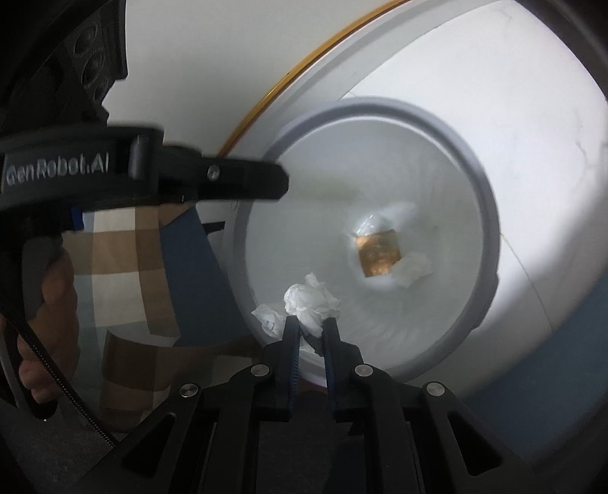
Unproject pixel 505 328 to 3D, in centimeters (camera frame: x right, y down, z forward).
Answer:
(27.9, 9.4, 23.9)

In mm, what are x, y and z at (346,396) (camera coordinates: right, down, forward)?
(12, 45, 69)

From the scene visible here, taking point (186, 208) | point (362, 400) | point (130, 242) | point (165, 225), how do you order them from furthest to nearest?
point (186, 208) → point (165, 225) → point (130, 242) → point (362, 400)

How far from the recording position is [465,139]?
0.890 feet

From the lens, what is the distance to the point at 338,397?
6.9 cm

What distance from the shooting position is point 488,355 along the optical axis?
0.814 ft

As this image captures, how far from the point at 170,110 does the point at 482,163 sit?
1.545 ft

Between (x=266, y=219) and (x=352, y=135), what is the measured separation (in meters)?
0.104

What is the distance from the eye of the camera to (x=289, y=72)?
290 millimetres

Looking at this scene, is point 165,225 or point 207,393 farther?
point 165,225

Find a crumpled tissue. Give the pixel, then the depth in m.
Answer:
(304, 300), 0.128 m

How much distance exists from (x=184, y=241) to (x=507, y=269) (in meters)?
0.481

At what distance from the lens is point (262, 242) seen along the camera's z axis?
0.682 ft

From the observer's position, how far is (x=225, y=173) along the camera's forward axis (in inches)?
3.16

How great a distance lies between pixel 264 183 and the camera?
98 millimetres

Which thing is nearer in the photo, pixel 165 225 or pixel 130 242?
pixel 130 242

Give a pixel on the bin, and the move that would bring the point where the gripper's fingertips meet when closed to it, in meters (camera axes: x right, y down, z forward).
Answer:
[490, 212], offset (0.088, -0.062, -0.039)

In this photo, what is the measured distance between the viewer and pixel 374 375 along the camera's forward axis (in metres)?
0.073

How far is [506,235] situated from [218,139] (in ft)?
1.583
